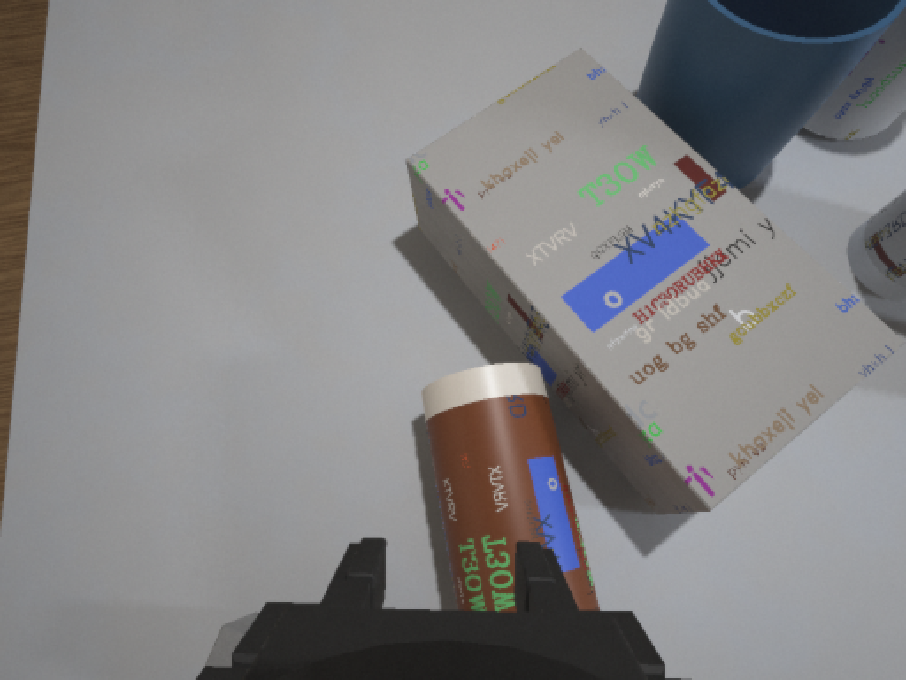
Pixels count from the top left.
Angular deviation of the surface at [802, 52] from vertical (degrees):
1
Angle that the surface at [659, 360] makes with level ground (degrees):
0
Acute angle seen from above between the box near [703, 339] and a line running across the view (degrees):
53
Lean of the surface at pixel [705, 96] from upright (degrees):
1
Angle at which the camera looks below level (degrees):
71
